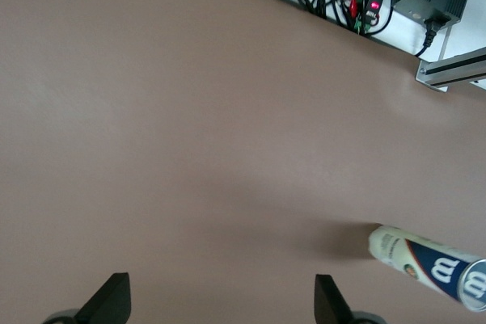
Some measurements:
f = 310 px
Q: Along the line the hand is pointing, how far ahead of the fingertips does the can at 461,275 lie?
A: Around 26.2 centimetres to go.
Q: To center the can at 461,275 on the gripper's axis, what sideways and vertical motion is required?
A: The gripper should go 31.6 centimetres to the right and 10.2 centimetres down.
